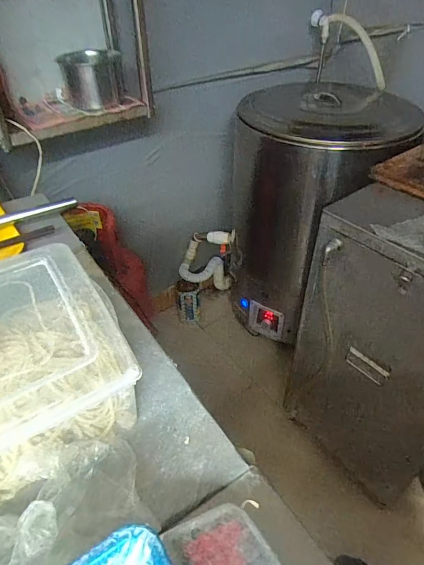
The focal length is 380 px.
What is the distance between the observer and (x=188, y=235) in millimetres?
1490

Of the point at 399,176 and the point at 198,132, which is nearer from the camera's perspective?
the point at 399,176

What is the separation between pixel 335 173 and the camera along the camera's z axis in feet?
3.224

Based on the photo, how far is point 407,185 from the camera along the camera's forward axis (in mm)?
818

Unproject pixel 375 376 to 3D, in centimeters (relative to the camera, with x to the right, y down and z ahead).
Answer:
(36.6, 21.1, 85.6)

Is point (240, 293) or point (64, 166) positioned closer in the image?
point (64, 166)

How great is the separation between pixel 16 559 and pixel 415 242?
68.1 cm

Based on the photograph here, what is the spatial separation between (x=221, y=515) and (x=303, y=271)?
0.925 m

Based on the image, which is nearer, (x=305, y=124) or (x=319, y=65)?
(x=305, y=124)

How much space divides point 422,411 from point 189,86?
109.8 cm

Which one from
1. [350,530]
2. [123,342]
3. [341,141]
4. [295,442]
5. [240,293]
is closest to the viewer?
[123,342]

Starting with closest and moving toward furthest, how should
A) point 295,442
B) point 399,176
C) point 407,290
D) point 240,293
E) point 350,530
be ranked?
point 407,290
point 399,176
point 350,530
point 295,442
point 240,293

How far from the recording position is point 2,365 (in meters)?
0.395

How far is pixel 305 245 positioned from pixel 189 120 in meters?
0.566

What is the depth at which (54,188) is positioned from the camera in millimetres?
1188

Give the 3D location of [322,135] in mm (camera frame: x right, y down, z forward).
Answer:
(273, -364, 948)

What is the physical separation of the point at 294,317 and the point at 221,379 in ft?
1.180

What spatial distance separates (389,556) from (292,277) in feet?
2.585

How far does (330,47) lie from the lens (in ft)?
4.623

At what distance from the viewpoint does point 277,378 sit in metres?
1.381

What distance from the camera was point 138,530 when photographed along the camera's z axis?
10.24 inches

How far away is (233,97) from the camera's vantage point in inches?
51.15

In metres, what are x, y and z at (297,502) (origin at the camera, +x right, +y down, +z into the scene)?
(0.244, 0.628, 1.094)
